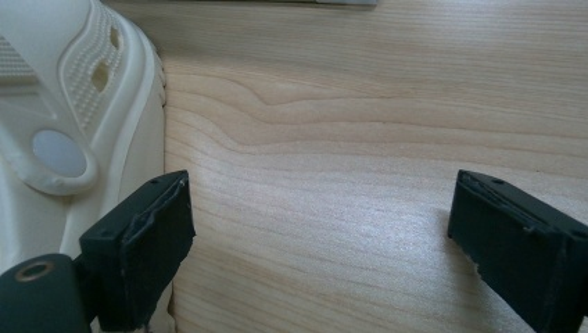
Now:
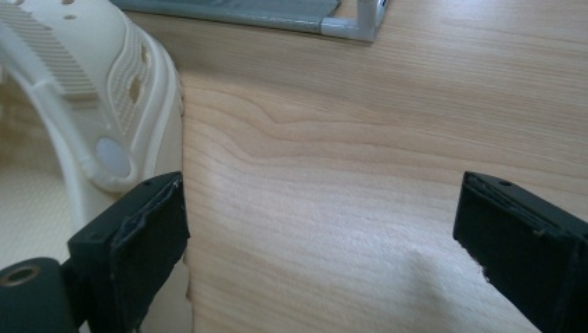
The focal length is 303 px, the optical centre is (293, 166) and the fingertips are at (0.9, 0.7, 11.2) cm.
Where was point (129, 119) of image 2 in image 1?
[91, 109]
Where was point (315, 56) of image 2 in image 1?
[310, 27]
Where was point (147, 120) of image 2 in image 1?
[116, 109]
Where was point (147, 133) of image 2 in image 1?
[116, 125]
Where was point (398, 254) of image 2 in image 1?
[418, 252]
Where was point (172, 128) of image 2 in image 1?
[150, 118]
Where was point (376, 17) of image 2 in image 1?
out of view
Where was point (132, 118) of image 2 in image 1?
[95, 108]
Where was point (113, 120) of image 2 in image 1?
[64, 109]
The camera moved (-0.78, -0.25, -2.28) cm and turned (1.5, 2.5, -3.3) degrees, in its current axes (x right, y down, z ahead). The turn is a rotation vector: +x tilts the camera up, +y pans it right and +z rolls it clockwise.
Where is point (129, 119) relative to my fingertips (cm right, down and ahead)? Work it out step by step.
Same point in image 1: (91, 109)
Lens distortion: small
Without the rotation = (91, 109) rotated by (-1.5, -2.5, 3.3) degrees = (76, 103)
Disparity in x = 76 - 129 = -53 px
Pixels from centre = 76 - 293 = -217 px
Depth = (focal length * move right - pixels from centre * move ahead) / disparity = (303 * (-0.78) - (-217) * (-2.28)) / (-53) = (-236.34 - 494.76) / (-53) = -731.1 / (-53) = 13.8 cm
Right of the camera = (x - centre x) * depth / focal length = (129 - 293) * 13.8 / 303 = -7.5 cm
Down from the camera = (y - centre y) * depth / focal length = (119 - 166) * 13.8 / 303 = -2.1 cm
From the fingertips = (right, down, depth) - fingertips = (-7.5, -2.1, 13.8) - (0.9, 0.7, 11.2) = (-8.4, -2.8, 2.6) cm
Between the fingers? no
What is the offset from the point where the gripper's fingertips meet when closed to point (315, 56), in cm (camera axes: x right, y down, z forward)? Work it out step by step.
Same point in image 1: (310, 27)
Lens distortion: small
Without the rotation = (310, 27) rotated by (-1.5, -2.5, 3.3) degrees = (304, 38)
Disparity in y = 38 - 56 = -18 px
Pixels from centre = 38 - 166 = -128 px
Depth = (focal length * move down - pixels from centre * move ahead) / disparity = (303 * (-0.25) - (-128) * (-2.28)) / (-18) = (-75.75 - 291.84) / (-18) = -367.59 / (-18) = 20.4 cm
Right of the camera = (x - centre x) * depth / focal length = (315 - 293) * 20.4 / 303 = 1.5 cm
Down from the camera = (y - centre y) * depth / focal length = (56 - 166) * 20.4 / 303 = -7.4 cm
From the fingertips = (right, down, depth) - fingertips = (1.5, -7.4, 20.4) - (0.9, 0.7, 11.2) = (0.6, -8.1, 9.2) cm
Between the fingers? no
